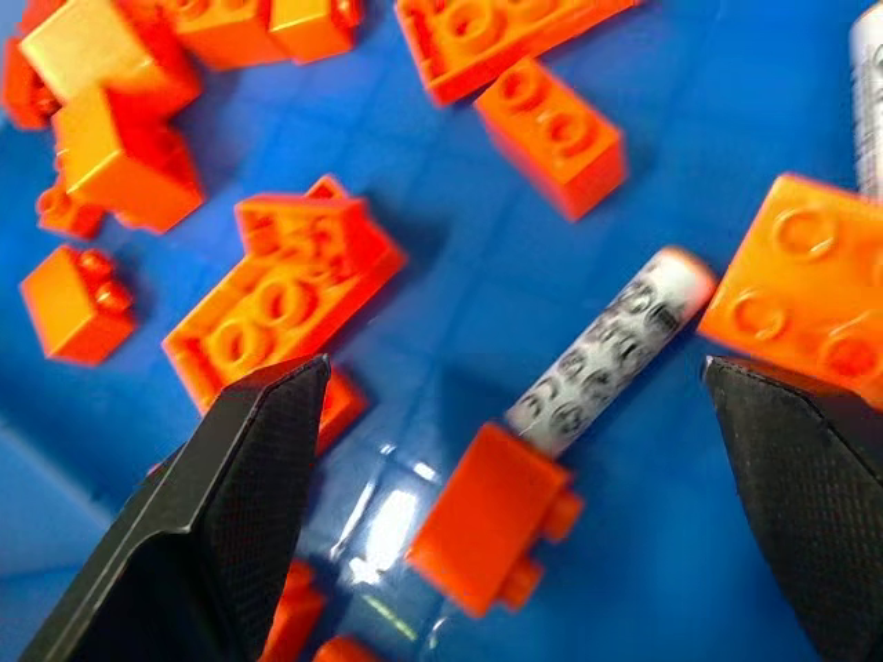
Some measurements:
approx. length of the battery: 0.050 meters.
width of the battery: 0.014 meters.
